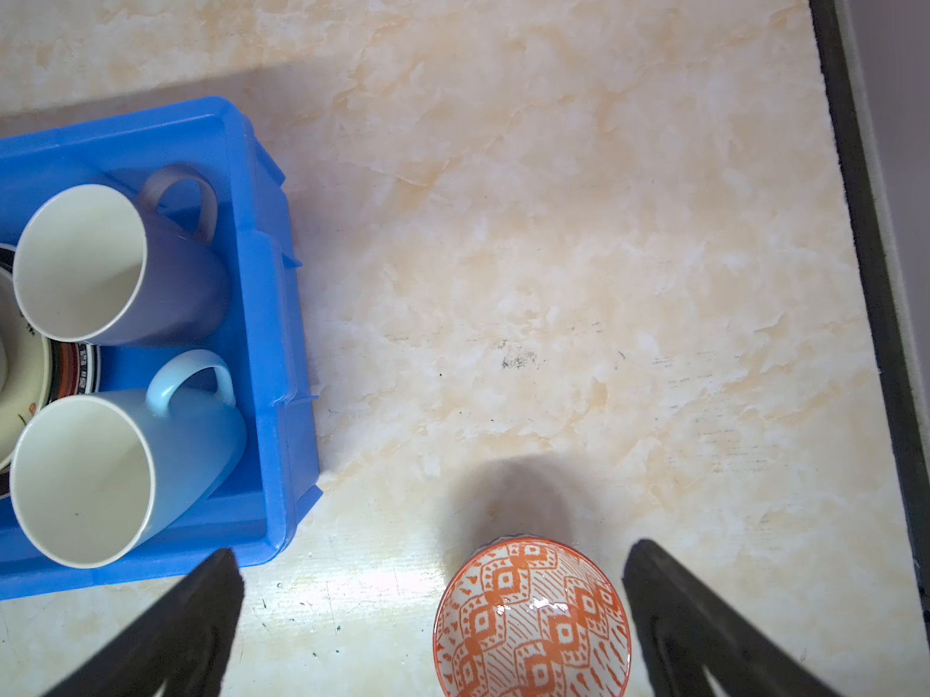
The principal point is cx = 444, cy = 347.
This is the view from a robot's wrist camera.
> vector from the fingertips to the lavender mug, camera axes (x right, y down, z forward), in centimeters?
(-23.0, -9.6, 16.9)
